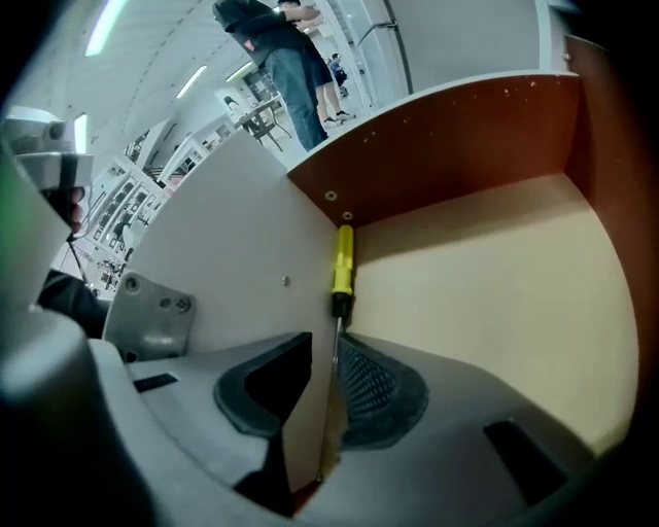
From the camera's point of view, is pixel x=242, y=229 or the screwdriver @ x=343, y=261 farther away? Between the screwdriver @ x=343, y=261 and pixel x=242, y=229, the object deeper in the scene is the screwdriver @ x=343, y=261.
I want to know how far pixel x=438, y=258 is from the camera. Round it. Pixel x=438, y=258 has a depth from the camera of 12 centimetres.
Please identify which of pixel x=386, y=183 and pixel x=276, y=139 is nearest the camera. Depth-wise, of pixel x=386, y=183 and pixel x=276, y=139, the nearer is pixel x=386, y=183.
Report the depth value at pixel x=397, y=318. Round it. The camera sees pixel x=397, y=318 at a depth of 12 centimetres.
I want to know how far pixel x=247, y=231 is from the camera. Round it. The range from the camera to pixel x=247, y=231 is 10 centimetres.
